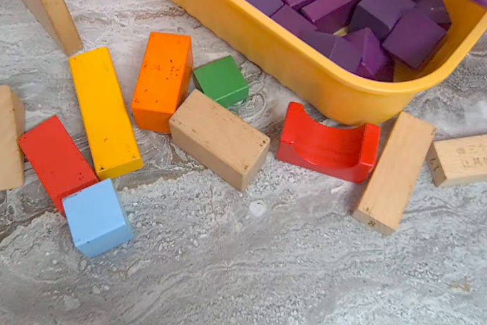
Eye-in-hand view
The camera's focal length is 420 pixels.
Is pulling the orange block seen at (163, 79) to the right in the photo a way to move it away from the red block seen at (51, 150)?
Yes.
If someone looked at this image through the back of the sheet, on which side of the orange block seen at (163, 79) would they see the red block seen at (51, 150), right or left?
Right.
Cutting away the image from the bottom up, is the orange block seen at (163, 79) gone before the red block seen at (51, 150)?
No.
